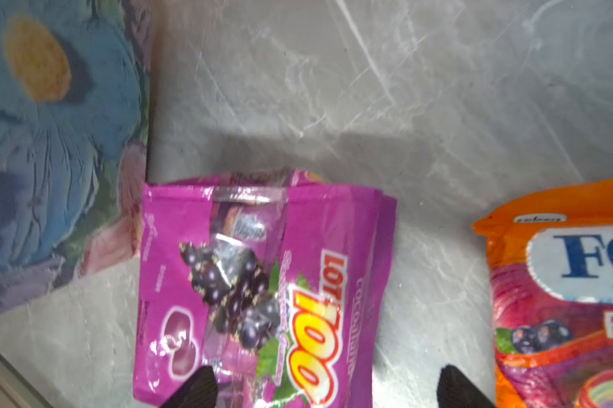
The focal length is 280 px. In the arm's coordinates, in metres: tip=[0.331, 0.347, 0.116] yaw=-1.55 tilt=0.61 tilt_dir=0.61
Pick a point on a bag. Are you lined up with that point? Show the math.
Bag: pixel (612, 316)
Where the gripper would land if lowered vertically: (362, 336)
Error right in the picture ≈ 0.108 m
Error up in the picture ≈ 0.015 m
Picture right, in the arm's axes = (cos(yaw), sin(yaw)) = (cos(-1.55), sin(-1.55)) = (0.021, -1.000)
Picture up, in the arm's axes = (-sin(yaw), cos(yaw)) = (1.000, 0.021)
Move = error right · picture right + error up · picture up = 0.108 · (0.021, -1.000) + 0.015 · (1.000, 0.021) = (0.017, -0.108) m
Goal = tip + move = (0.331, 0.347) + (0.017, -0.108) = (0.348, 0.239) m
Length of the move = √(0.017² + (-0.108)²) = 0.109 m
Lined up (within 0.02 m)? 0.109 ≥ 0.02, so no
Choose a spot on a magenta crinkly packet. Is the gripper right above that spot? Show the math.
Magenta crinkly packet: pixel (265, 266)
Where the gripper would land if lowered vertically: (362, 336)
Error right in the picture ≈ -0.054 m
Error up in the picture ≈ 0.031 m
Picture right, in the arm's axes = (cos(yaw), sin(yaw)) = (cos(-1.55), sin(-1.55)) = (0.021, -1.000)
Picture up, in the arm's axes = (-sin(yaw), cos(yaw)) = (1.000, 0.021)
Move = error right · picture right + error up · picture up = -0.054 · (0.021, -1.000) + 0.031 · (1.000, 0.021) = (0.030, 0.055) m
Goal = tip + move = (0.331, 0.347) + (0.030, 0.055) = (0.361, 0.402) m
Length of the move = √(0.030² + 0.055²) = 0.063 m
Lined up (within 0.02 m)? 0.063 ≥ 0.02, so no
